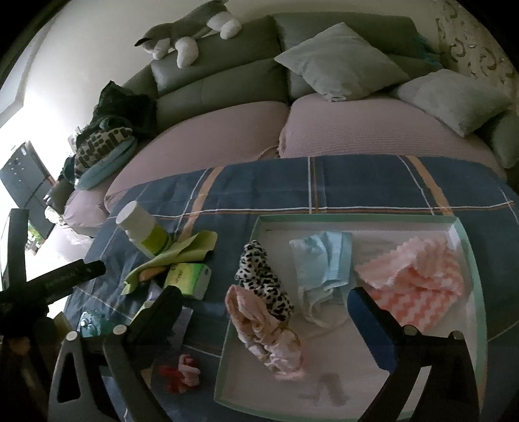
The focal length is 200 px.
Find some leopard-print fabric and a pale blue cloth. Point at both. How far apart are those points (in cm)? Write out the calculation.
Leopard-print fabric: at (263, 286), depth: about 18.4 cm
Pale blue cloth: at (324, 263), depth: about 20.2 cm
Gap across the image: about 6.7 cm
Depth gap = 20.2 - 18.4 = 1.8 cm
Distance = sqrt(gap across the image^2 + depth gap^2) = sqrt(6.7^2 + 1.8^2) = 6.9 cm
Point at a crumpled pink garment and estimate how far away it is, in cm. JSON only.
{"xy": [269, 341], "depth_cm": 15.1}
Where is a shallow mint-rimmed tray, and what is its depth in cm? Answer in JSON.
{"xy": [357, 220], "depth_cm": 23.5}
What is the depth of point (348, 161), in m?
0.343
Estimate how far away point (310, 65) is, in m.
0.552
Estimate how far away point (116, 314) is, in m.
0.249
